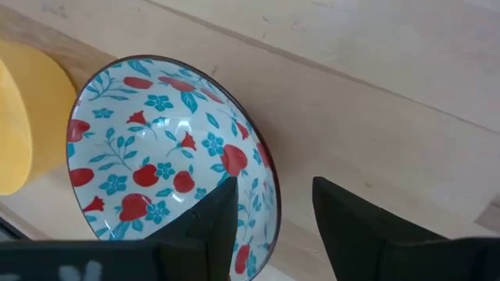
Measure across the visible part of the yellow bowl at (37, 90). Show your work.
Real size ≈ 9.1 cm
Edges: (37, 51), (37, 176)
Apparent size = 176 - 51 = 125 px
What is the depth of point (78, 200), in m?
0.143
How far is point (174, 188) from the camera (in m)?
0.171
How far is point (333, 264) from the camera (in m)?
0.086
